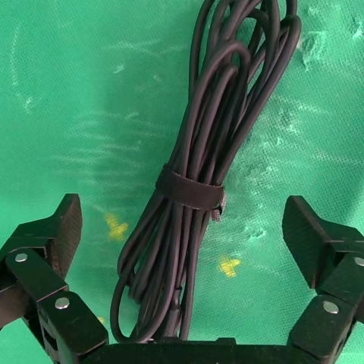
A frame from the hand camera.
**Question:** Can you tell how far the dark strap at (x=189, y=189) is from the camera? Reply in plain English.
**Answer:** Seen from the camera, the dark strap at (x=189, y=189) lies at a depth of 0.138 meters.

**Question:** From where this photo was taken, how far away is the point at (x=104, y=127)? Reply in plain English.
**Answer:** The point at (x=104, y=127) sits 0.162 meters from the camera.

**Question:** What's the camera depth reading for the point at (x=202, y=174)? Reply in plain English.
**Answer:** By my estimate, the point at (x=202, y=174) is 0.144 meters from the camera.

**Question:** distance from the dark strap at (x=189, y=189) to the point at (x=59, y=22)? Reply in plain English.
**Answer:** The Euclidean distance from the dark strap at (x=189, y=189) to the point at (x=59, y=22) measures 0.100 meters.

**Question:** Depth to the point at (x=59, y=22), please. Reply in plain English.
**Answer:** The point at (x=59, y=22) has a depth from the camera of 0.152 meters.

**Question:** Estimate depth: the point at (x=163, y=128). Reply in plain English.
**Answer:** The distance between the lens and the point at (x=163, y=128) is 0.162 meters.

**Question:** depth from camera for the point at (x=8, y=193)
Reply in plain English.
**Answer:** The depth of the point at (x=8, y=193) is 0.170 meters.

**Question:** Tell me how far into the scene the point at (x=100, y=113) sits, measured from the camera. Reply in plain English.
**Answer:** The distance from the camera to the point at (x=100, y=113) comes out to 0.161 meters.

